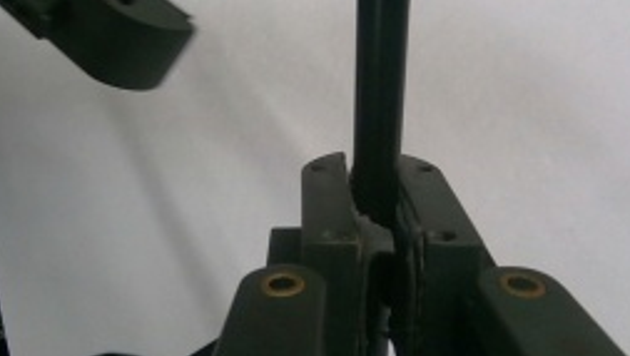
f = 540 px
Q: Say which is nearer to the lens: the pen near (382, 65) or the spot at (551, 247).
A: The pen near (382, 65) is closest.
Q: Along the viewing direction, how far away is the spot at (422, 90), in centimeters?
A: About 24.1 centimeters.
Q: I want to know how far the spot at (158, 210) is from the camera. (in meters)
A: Maybe 0.212 meters.
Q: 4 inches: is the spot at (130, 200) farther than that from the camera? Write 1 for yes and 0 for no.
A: 1
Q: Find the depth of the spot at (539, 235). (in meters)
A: I'd say 0.200 meters.
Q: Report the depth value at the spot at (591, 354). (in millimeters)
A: Depth: 60 millimeters.
